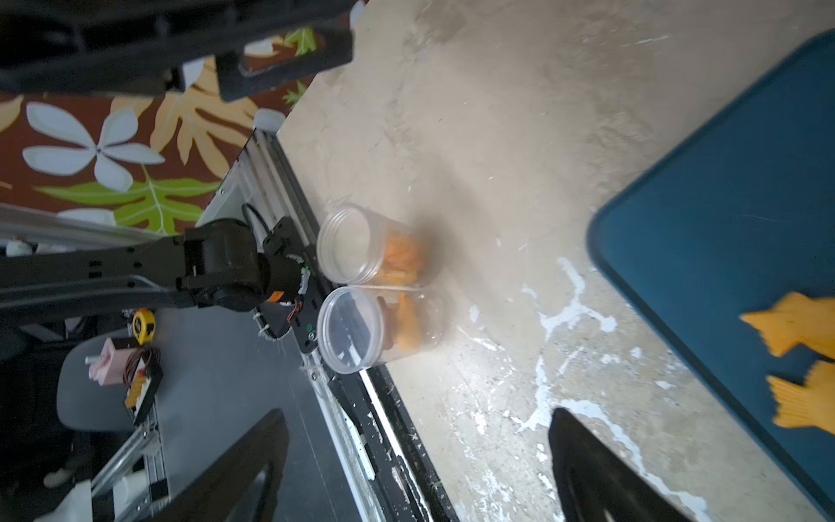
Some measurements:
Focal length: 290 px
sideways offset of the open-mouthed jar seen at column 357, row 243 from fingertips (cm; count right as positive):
-5
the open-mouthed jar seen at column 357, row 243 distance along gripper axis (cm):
16
